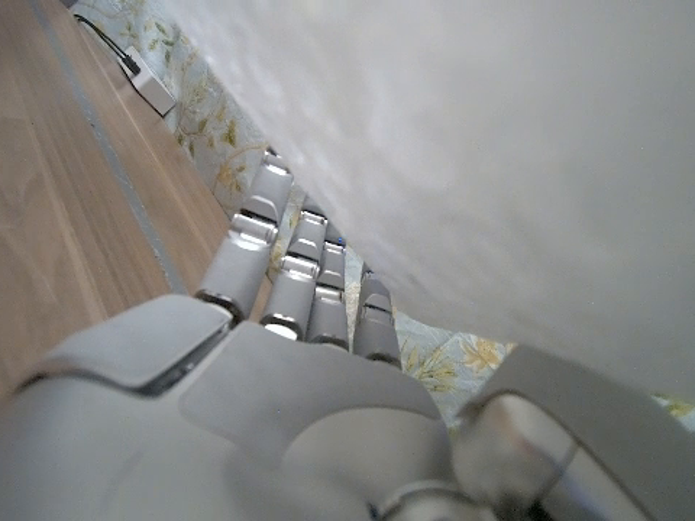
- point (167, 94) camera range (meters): 0.745
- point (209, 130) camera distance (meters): 0.681
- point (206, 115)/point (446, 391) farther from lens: point (206, 115)
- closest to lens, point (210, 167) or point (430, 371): point (430, 371)
